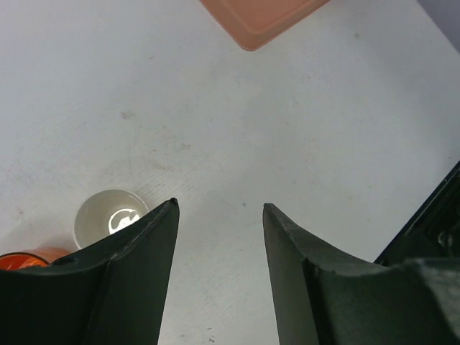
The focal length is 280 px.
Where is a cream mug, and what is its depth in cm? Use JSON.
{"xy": [108, 219], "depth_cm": 37.1}
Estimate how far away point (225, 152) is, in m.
0.445
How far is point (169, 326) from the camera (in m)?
0.391
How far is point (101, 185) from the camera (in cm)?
39.7
